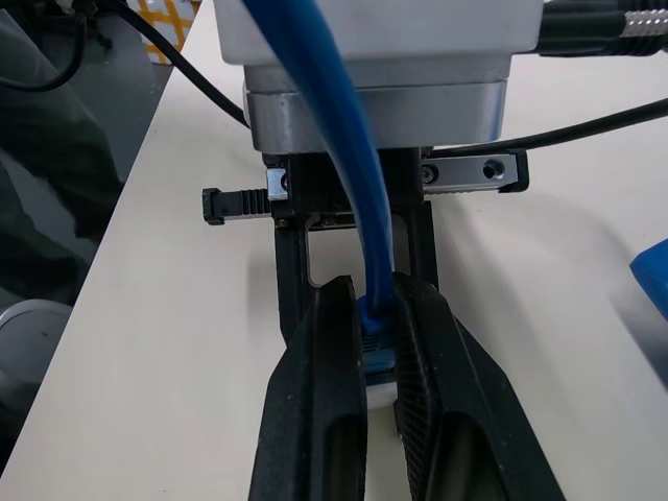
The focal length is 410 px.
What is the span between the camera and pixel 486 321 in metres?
0.18

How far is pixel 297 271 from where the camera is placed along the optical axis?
0.405 ft

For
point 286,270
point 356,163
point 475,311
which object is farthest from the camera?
point 475,311

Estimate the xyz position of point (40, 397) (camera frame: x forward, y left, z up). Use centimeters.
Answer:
(17.0, 12.1, -6.1)

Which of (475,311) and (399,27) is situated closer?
(399,27)

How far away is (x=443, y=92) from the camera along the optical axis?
3.05 inches

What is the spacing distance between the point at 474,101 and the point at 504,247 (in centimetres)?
14.1

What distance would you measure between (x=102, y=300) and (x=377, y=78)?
17.6 cm

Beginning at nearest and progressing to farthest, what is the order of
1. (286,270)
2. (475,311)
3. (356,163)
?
(356,163)
(286,270)
(475,311)

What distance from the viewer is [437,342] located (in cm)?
6.8

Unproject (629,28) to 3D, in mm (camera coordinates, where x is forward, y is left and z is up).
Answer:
(80, -60, 44)

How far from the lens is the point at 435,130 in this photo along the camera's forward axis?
0.266 feet

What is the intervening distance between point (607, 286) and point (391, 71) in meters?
0.17

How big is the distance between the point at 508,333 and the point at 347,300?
12.6cm

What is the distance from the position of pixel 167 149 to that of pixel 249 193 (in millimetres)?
154

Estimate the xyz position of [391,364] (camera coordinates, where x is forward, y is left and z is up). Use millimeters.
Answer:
(96, -15, -27)

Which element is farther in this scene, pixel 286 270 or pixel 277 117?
pixel 286 270

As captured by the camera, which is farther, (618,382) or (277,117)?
(618,382)

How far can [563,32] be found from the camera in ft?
0.26

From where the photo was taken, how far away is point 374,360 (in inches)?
3.69

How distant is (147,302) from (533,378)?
173 mm

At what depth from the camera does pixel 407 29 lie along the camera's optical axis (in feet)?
0.23

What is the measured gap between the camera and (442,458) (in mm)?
62
